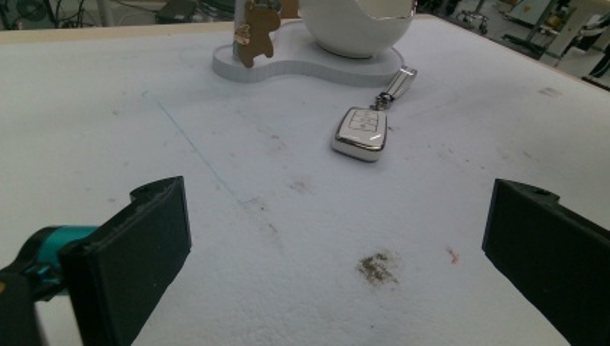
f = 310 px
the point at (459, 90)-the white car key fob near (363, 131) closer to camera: the white car key fob near (363, 131)
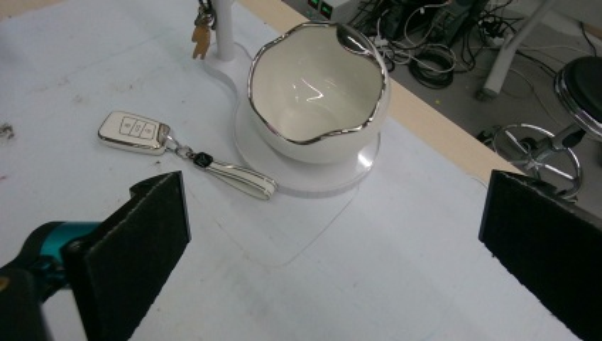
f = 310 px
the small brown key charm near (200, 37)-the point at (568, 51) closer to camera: the small brown key charm near (200, 37)
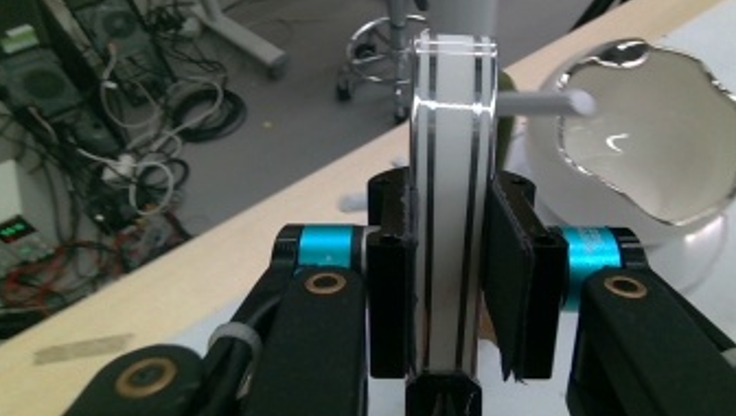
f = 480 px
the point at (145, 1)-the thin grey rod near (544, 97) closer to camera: the thin grey rod near (544, 97)
